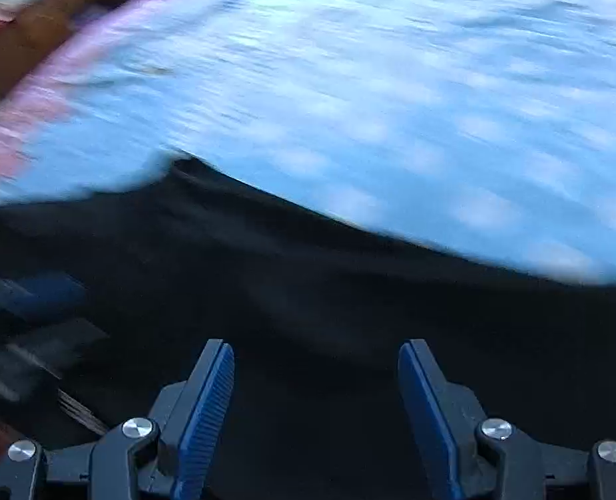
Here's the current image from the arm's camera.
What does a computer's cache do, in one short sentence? It keeps frequently used data close at hand so it can be accessed faster.
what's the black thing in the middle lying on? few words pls a light blue patterned cloth
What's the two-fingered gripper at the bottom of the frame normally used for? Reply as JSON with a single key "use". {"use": "grasping and holding objects"}
What's the camera's distance to pixel (156, 132) (cm)? A rough figure will do. 39
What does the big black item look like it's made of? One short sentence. It looks like it's made of soft fabric.
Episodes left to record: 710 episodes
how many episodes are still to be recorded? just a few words 710 episodes
